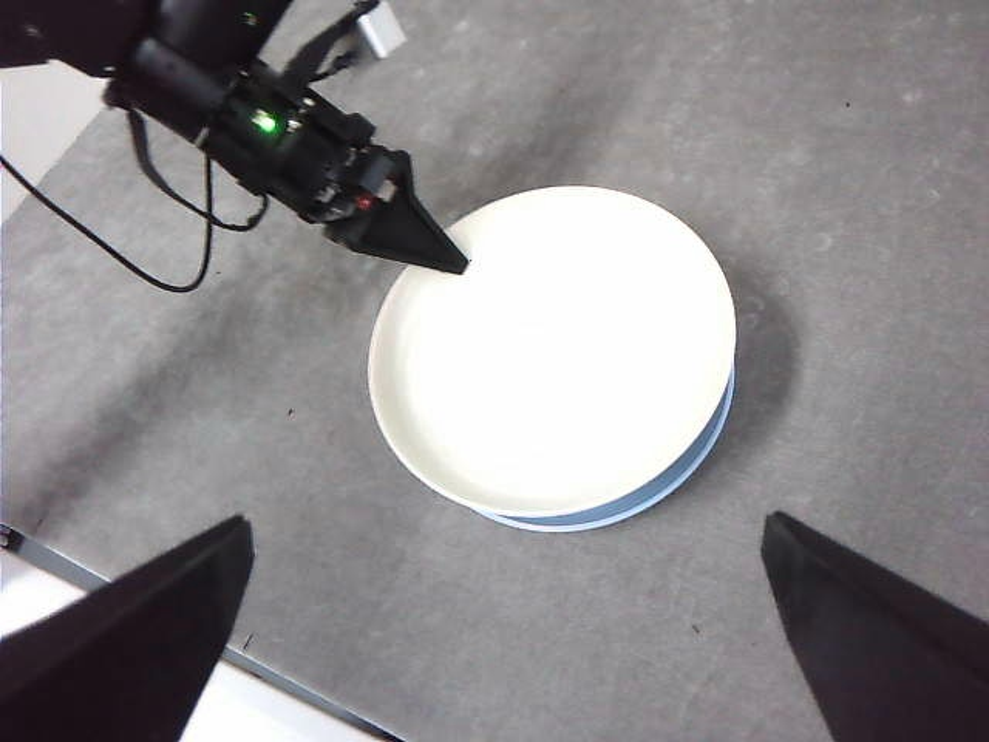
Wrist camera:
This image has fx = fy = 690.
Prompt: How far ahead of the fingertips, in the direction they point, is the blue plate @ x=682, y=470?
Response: around 22 centimetres

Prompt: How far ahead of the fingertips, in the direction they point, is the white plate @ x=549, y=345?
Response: around 29 centimetres

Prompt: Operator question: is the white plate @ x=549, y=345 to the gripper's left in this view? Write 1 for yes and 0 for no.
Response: 0

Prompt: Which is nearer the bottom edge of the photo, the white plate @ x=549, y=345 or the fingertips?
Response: the fingertips

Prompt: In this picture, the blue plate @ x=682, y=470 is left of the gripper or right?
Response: right

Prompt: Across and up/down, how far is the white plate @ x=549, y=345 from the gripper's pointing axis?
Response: 2 centimetres to the right / 6 centimetres down

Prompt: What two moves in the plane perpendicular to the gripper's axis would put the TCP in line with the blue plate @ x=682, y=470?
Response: 9 centimetres to the right / 11 centimetres down

